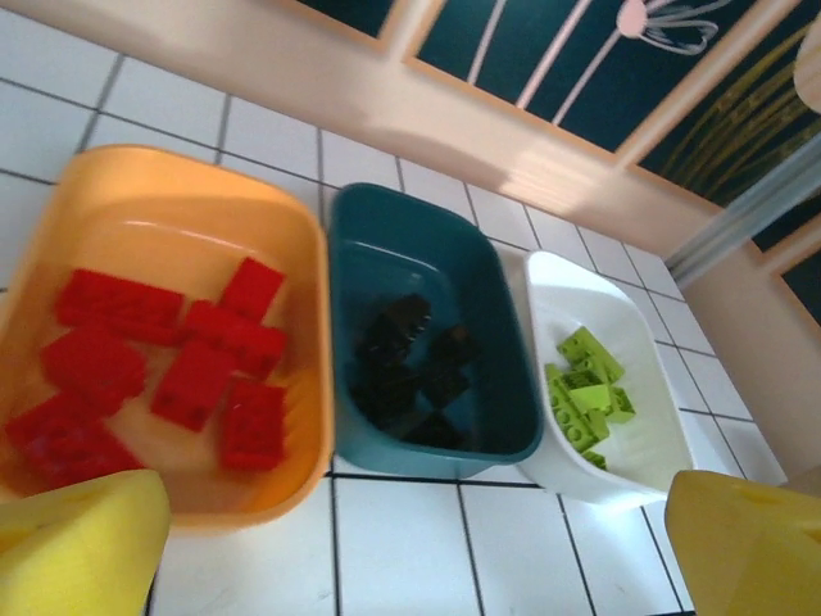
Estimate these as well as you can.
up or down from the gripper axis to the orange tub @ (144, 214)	down
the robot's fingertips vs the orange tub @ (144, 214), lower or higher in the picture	lower
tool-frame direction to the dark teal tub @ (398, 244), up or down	down
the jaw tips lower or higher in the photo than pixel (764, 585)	higher
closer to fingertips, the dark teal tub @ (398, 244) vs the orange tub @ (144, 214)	the orange tub
